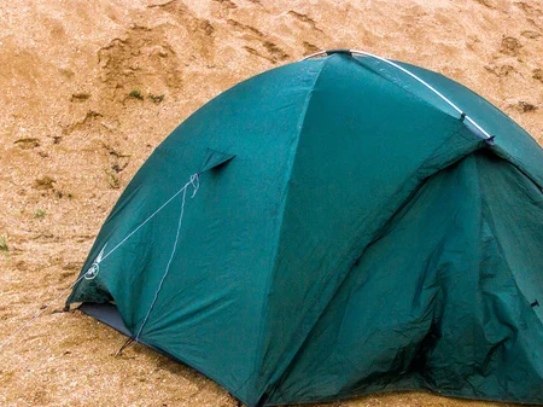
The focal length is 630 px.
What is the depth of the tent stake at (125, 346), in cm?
374.2
